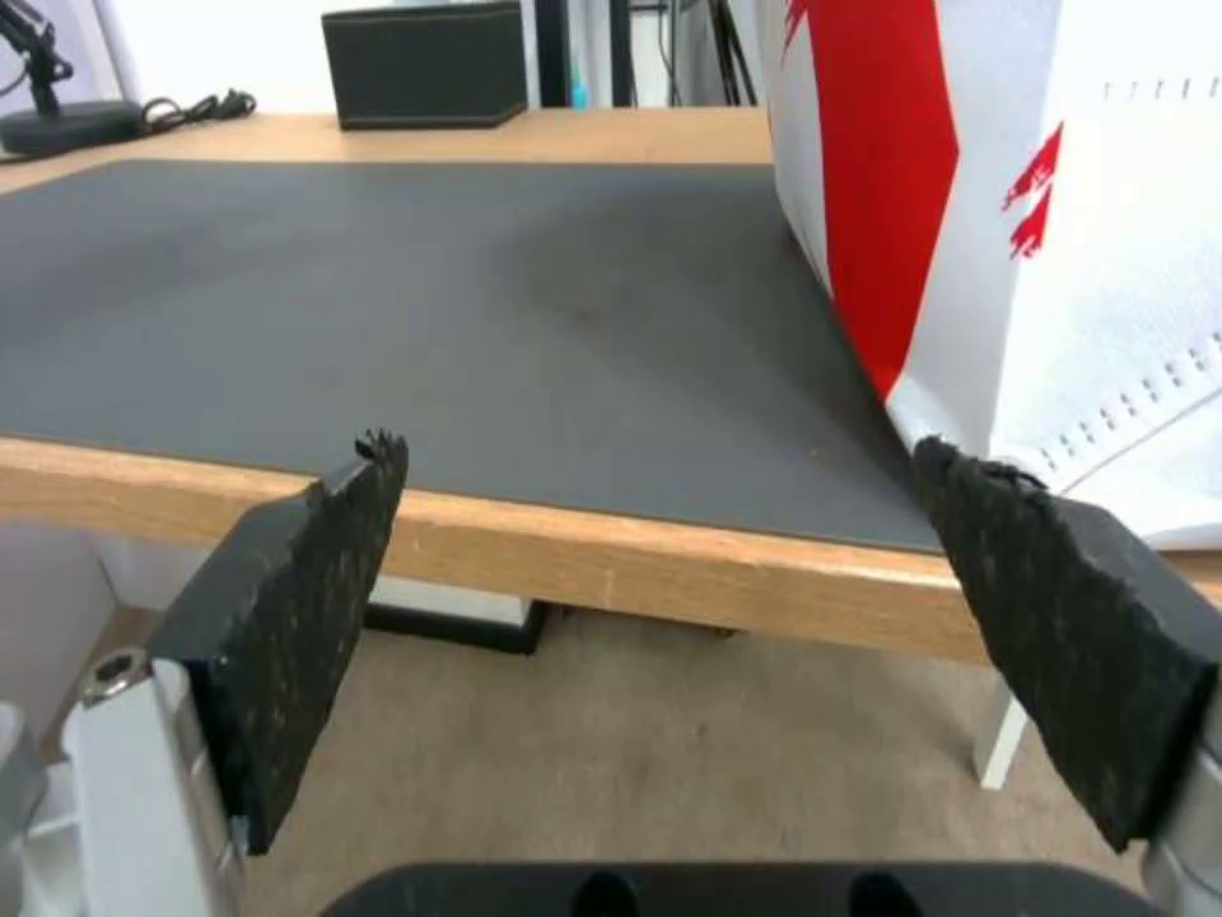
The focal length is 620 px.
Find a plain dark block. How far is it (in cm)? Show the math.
Position in the image: (427, 65)
Edges: (331, 73), (523, 62)
Size in the image = sqrt((523 - 331)**2 + (73 - 62)**2) = 192 px
True size ~ 22.3 cm
Distance from the camera = focal length * true size / size in the image = 620 * 22.3 / 192 = 72.0 cm
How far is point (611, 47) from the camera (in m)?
1.461
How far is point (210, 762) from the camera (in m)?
0.078
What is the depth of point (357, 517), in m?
0.115
